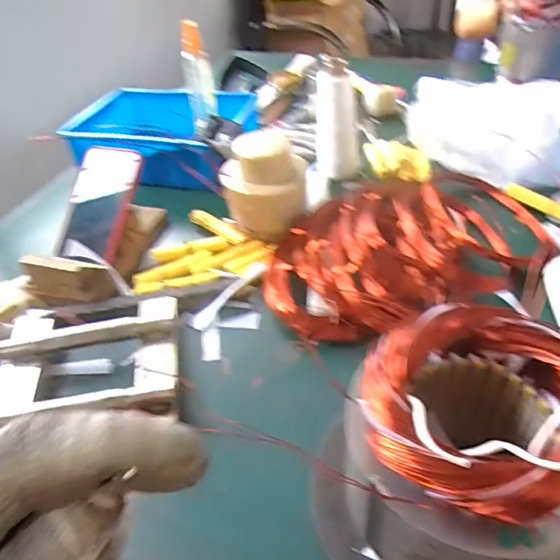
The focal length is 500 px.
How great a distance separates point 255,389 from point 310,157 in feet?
1.472

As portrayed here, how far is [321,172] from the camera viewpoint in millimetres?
788

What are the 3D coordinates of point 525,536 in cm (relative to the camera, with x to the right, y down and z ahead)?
(12.5, 13.1, 25.5)

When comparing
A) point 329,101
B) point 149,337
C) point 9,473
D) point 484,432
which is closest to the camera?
point 9,473

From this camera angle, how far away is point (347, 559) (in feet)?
1.207

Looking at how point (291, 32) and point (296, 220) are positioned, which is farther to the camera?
point (291, 32)

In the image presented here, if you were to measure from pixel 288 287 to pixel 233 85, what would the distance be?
2.357ft

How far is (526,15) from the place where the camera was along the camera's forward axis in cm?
86.3

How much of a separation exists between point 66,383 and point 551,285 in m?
0.523

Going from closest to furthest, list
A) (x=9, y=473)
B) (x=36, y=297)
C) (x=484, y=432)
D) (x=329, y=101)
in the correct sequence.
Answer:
(x=9, y=473) < (x=484, y=432) < (x=36, y=297) < (x=329, y=101)

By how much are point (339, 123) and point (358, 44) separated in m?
1.565

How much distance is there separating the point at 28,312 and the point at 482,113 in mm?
641

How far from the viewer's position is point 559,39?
0.855 m

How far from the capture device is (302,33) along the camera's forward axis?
5.837 ft

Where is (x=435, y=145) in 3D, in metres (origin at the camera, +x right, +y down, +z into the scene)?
(0.230, -0.199, 0.739)

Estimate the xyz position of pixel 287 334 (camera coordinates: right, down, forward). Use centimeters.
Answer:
(0.8, 6.0, 54.7)

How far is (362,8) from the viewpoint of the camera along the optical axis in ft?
6.582

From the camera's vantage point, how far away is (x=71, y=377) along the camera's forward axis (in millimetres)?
522

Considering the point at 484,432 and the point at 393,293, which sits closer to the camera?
the point at 484,432

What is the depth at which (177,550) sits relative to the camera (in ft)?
1.235

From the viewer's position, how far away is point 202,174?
2.512 feet

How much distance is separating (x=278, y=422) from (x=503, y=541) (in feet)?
0.776

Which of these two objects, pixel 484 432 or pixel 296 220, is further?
pixel 296 220
